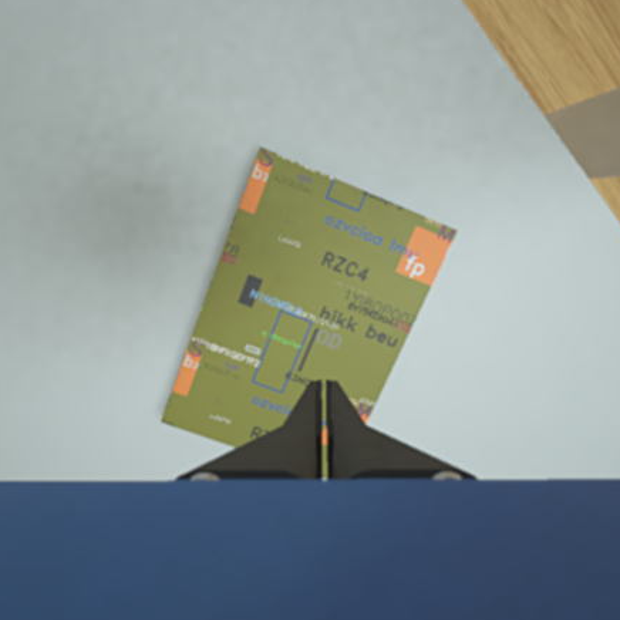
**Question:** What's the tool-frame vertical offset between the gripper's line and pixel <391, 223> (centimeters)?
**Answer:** up 4.1 cm

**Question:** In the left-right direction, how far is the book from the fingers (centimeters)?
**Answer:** left 1.4 cm

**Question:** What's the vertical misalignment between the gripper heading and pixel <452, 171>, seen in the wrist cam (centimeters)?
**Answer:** up 7.9 cm

